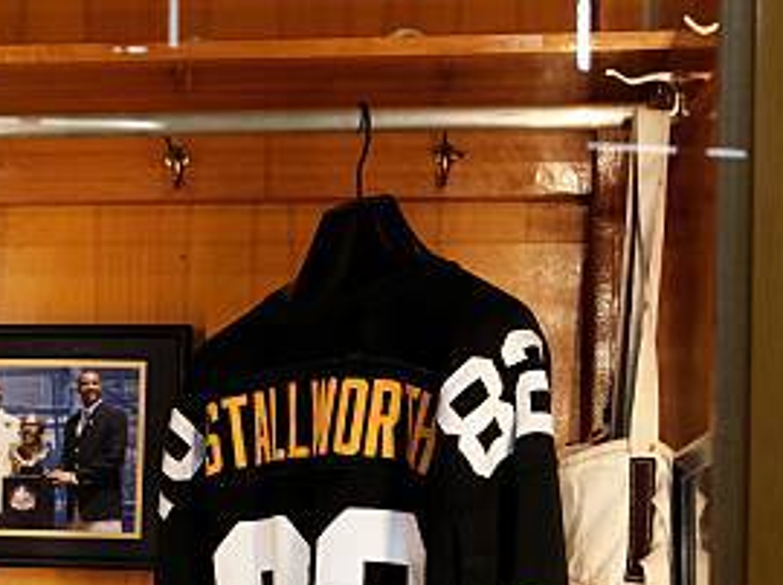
Could you work out the distance between the spot at pixel (184, 470) and the wooden shelf @ (216, 76)?
A. 0.3 metres
B. 0.4 metres
C. 0.6 metres
B.
Could you work out the distance between the metal hanging rod @ (160, 123) and the plastic hanger @ (358, 238)?
A. 0.4 metres
B. 0.2 metres
C. 0.1 metres
B.
Could you work out the distance between the spot at pixel (311, 79) and the spot at pixel (288, 354)?
A. 0.9 metres
B. 0.5 metres
C. 1.6 metres
D. 0.3 metres
D.
